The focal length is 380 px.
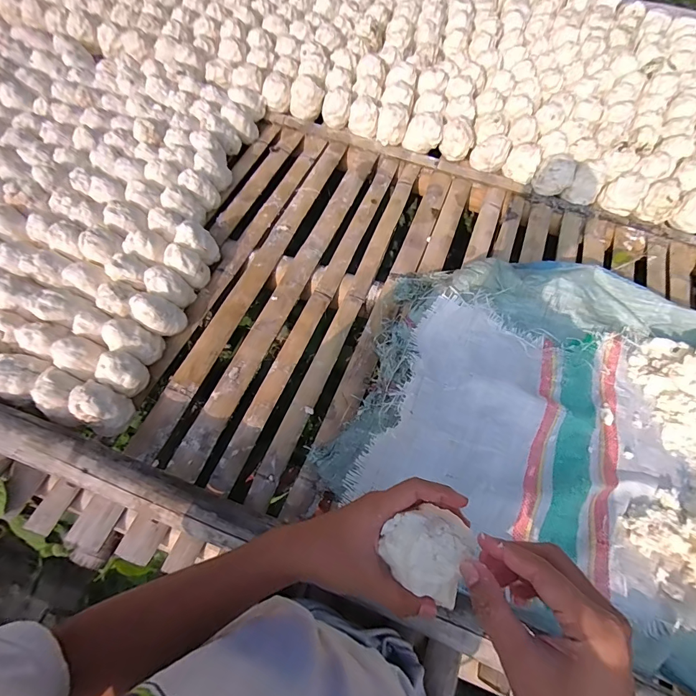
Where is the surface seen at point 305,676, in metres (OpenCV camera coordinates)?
(-0.033, 0.253, 0.294)

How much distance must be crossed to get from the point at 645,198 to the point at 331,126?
0.783 meters

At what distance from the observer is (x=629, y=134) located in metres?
0.946

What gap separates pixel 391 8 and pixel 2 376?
1.366 metres

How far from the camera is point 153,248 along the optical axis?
2.277 feet

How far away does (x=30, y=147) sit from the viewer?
77.5cm

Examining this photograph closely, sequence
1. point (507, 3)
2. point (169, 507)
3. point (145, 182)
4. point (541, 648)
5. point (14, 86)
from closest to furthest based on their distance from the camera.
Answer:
point (541, 648), point (169, 507), point (145, 182), point (14, 86), point (507, 3)

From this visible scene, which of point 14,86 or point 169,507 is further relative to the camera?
point 14,86

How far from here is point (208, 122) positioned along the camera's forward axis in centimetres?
88.1

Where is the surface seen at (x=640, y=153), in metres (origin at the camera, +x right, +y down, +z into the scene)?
(0.707, -0.470, 0.922)

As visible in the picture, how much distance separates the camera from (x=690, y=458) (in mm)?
662

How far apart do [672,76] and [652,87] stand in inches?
3.32

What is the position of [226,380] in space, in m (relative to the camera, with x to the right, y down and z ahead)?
(-0.213, 0.056, 0.668)

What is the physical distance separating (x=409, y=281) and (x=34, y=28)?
1196mm

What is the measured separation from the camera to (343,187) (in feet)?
3.033

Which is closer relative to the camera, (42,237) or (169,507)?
(169,507)

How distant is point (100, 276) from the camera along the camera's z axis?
2.257 ft

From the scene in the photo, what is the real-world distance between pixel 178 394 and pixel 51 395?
0.561 ft

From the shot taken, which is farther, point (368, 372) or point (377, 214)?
point (377, 214)

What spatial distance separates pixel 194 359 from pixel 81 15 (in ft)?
3.470

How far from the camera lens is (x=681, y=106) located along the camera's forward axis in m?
0.992

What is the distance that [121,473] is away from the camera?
1.681 feet

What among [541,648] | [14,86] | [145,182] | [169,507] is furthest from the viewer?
[14,86]
